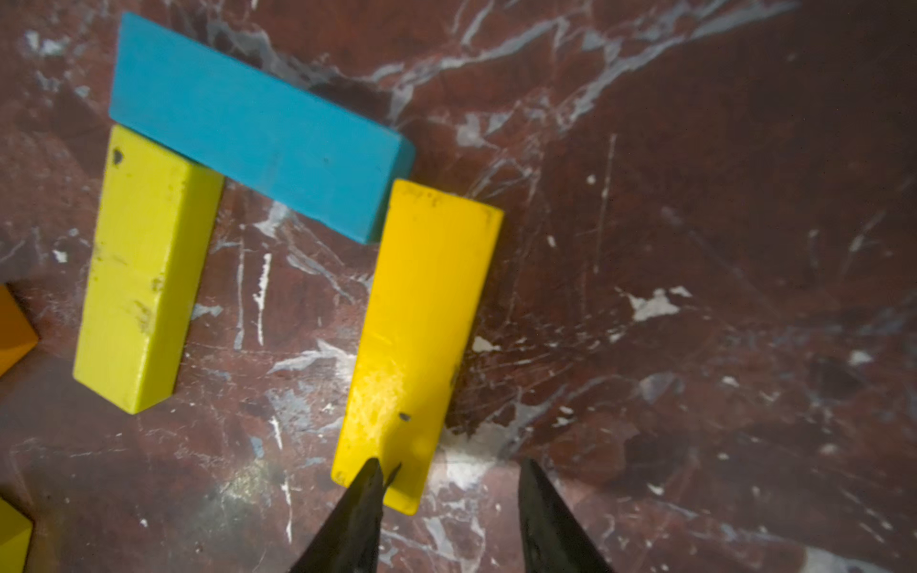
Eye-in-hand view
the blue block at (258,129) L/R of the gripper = left
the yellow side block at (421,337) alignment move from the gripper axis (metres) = 0.008 left and 0.036 up
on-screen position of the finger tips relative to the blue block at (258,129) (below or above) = below
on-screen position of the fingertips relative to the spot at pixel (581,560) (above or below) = above
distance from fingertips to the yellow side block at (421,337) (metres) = 0.039
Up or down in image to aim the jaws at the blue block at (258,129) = up
